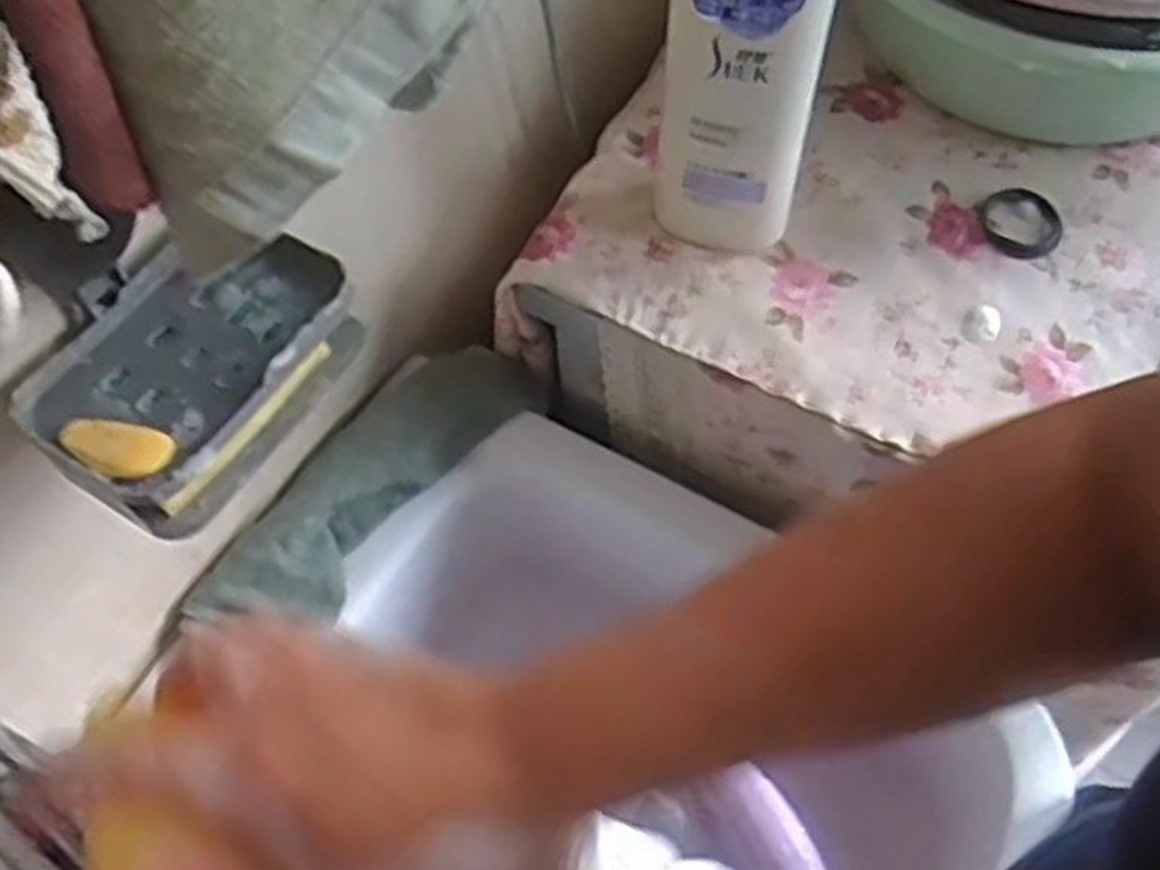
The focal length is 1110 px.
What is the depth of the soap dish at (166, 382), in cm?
49.4
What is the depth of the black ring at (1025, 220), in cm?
73.3
